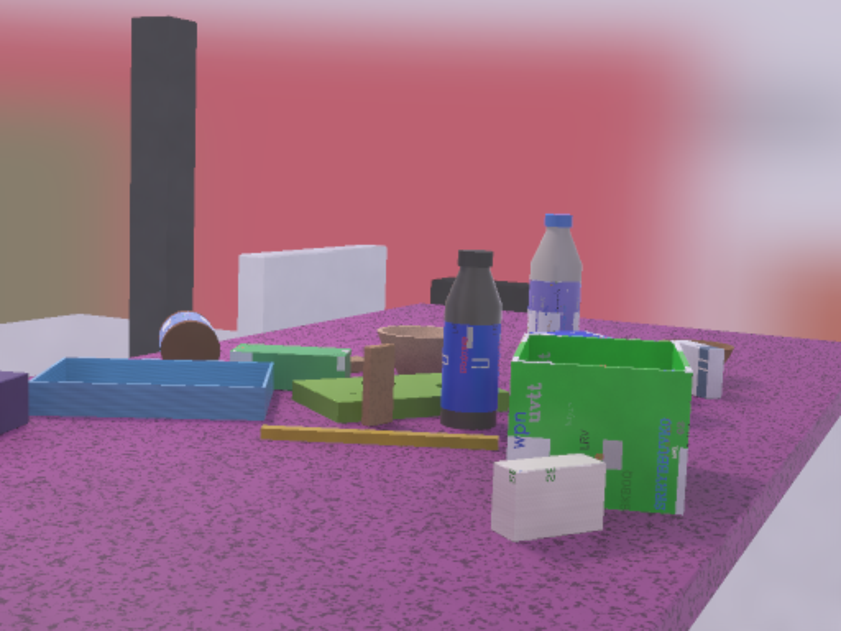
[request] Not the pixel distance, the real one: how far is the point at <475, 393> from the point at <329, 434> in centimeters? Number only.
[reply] 13.6
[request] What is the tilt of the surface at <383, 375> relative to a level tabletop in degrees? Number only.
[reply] 90
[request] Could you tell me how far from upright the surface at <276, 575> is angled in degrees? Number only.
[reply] 90
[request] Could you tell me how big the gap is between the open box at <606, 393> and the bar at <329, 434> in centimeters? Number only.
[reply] 1.7
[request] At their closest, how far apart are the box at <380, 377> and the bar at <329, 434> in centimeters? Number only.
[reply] 5.0
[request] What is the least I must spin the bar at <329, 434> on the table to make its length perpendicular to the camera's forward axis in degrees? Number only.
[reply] 2
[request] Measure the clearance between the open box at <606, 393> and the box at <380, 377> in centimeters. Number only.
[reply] 13.5
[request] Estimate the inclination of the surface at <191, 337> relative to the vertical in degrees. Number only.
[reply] 0
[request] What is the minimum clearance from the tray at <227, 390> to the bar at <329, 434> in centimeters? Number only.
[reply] 5.8
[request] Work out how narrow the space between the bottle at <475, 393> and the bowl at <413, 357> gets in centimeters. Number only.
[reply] 16.5
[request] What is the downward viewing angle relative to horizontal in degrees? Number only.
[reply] 7
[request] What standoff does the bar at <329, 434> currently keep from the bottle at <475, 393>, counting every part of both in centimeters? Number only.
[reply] 5.6
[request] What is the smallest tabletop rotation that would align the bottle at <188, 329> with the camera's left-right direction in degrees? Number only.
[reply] 76
